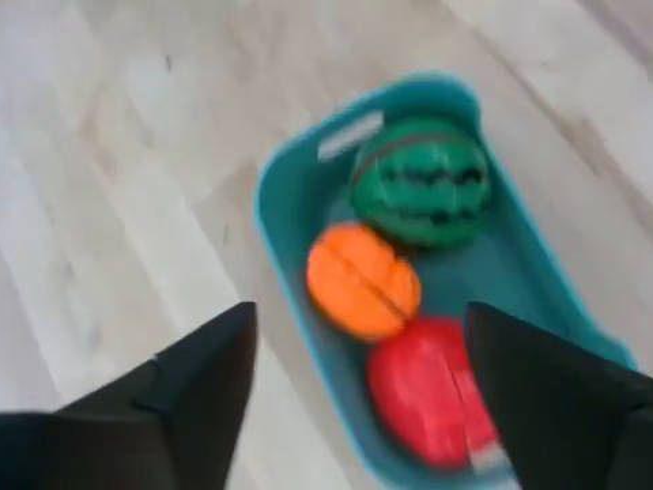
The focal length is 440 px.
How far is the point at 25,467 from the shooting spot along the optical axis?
0.117 feet

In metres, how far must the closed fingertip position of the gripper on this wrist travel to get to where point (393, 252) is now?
0.08

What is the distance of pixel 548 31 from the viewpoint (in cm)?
22.4

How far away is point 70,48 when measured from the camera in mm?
311

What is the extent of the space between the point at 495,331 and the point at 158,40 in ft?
0.96

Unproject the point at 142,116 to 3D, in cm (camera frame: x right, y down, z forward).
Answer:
(-12.0, -8.4, 28.6)

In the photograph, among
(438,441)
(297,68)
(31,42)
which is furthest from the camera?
(31,42)

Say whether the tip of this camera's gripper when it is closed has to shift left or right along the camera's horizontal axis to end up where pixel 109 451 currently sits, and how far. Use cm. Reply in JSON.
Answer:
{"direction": "left", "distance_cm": 3.2}

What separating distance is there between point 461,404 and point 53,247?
27.2cm

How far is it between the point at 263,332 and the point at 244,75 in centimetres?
15.5

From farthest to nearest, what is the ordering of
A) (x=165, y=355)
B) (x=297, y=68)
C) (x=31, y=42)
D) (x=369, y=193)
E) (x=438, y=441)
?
(x=31, y=42), (x=297, y=68), (x=369, y=193), (x=438, y=441), (x=165, y=355)

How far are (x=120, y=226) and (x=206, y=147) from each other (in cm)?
7.5

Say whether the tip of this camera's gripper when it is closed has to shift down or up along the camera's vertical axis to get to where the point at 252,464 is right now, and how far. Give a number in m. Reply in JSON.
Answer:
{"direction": "down", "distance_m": 0.099}

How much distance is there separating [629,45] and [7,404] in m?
0.42

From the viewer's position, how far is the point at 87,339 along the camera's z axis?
0.28 meters

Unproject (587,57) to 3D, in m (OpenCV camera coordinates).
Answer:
(0.129, -0.093, 0.218)

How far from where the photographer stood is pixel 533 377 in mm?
78

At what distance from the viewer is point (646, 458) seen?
55 millimetres

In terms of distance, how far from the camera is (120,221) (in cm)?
28.0

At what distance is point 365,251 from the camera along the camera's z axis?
0.18 m

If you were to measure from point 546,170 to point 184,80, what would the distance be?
220mm

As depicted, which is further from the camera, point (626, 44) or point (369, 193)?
point (626, 44)

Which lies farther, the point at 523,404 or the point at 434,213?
the point at 434,213

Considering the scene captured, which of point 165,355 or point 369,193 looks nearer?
point 165,355

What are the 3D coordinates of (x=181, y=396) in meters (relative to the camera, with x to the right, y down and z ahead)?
(-0.021, 0.022, 0.063)

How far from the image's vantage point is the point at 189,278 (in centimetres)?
26.1

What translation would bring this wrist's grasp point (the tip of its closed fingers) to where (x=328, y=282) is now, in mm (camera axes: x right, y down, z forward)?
(-9, -5, 70)
